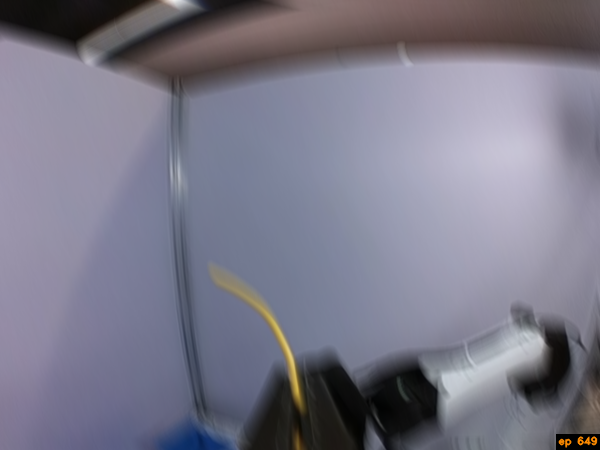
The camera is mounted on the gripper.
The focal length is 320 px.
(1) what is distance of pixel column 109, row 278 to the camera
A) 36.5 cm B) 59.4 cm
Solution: B)
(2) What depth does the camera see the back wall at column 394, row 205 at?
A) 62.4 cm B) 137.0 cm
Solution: A)
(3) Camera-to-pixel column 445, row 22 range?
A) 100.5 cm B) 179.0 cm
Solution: B)
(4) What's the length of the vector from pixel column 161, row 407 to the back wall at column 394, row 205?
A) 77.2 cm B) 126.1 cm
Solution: A)
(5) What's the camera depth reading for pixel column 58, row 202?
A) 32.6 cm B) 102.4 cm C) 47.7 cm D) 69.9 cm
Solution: C)
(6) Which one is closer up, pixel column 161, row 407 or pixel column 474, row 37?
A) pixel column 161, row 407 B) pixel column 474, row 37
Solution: A)
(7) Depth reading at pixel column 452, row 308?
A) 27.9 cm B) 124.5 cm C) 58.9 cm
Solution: C)
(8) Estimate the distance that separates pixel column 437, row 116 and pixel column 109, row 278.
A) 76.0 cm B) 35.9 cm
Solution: A)
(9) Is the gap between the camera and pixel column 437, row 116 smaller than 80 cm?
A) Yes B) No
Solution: A)
